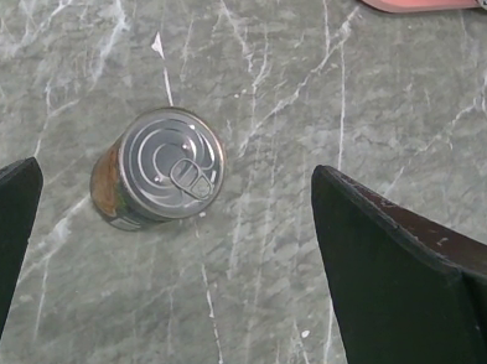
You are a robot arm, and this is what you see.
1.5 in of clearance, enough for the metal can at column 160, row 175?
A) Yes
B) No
B

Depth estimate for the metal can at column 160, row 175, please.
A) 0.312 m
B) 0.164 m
A

